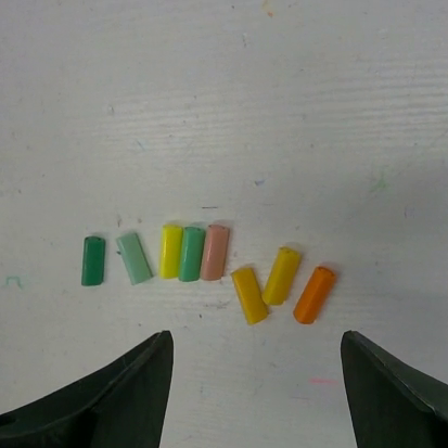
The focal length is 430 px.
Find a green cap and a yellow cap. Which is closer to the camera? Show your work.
Green cap: pixel (93, 245), depth ≈ 26.6 cm
Yellow cap: pixel (286, 265), depth ≈ 22.6 cm
Compare the depths: 22.6 < 26.6
Closer: yellow cap
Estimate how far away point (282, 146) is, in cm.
22.0
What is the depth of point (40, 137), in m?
0.268
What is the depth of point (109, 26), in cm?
23.5
